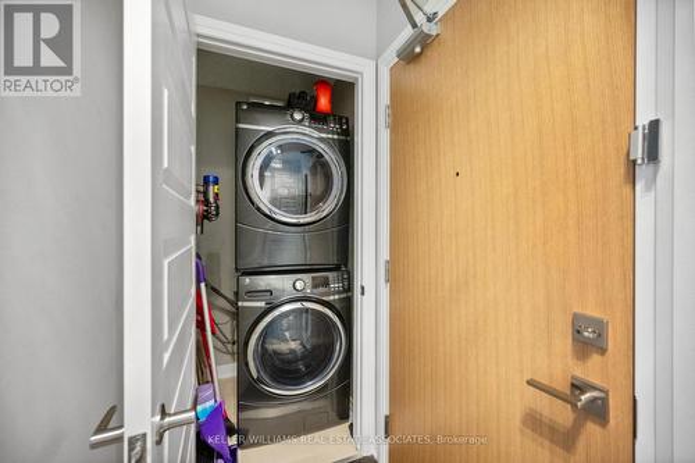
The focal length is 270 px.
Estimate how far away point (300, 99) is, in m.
1.90
